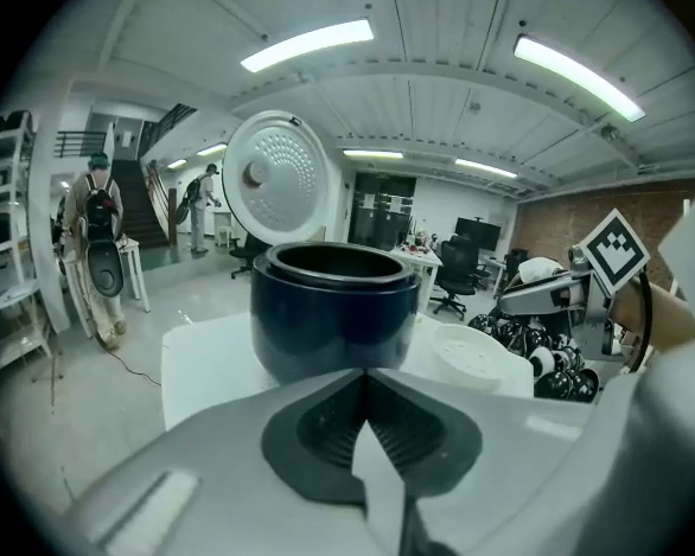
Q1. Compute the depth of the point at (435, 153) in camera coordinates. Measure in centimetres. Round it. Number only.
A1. 279

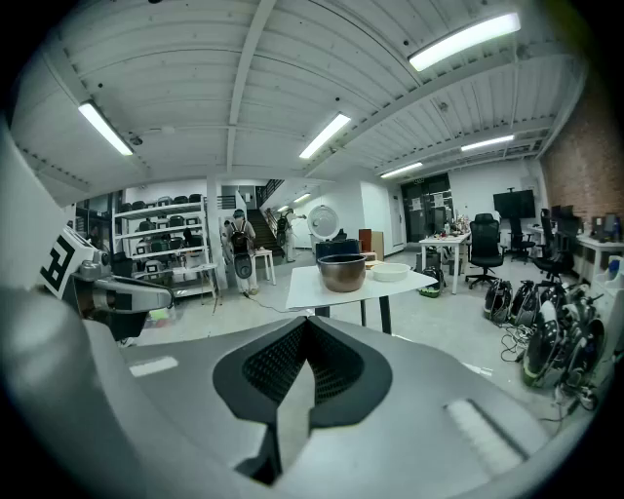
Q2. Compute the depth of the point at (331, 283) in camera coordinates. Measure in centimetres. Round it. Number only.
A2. 64

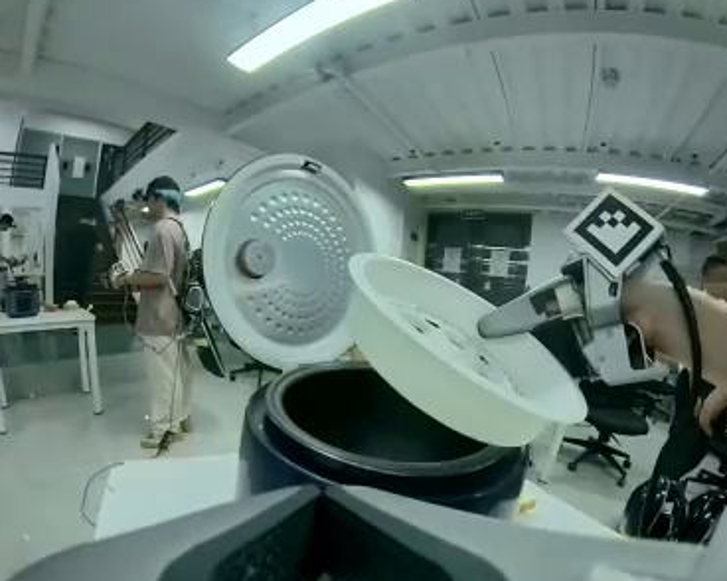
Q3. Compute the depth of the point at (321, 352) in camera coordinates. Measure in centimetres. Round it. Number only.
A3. 39

